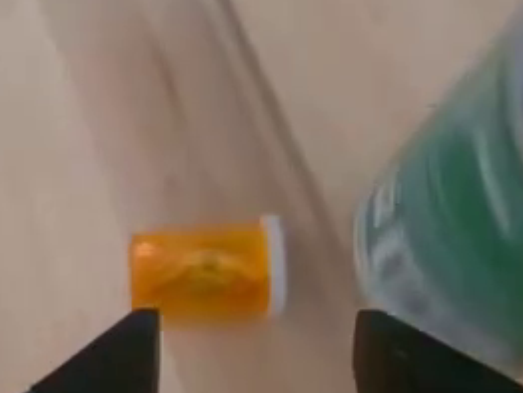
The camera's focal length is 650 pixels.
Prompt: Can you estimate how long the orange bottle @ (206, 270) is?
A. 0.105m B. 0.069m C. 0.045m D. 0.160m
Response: B

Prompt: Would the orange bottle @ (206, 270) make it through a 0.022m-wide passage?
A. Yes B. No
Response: B

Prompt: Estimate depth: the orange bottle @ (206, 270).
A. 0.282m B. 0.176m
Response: A

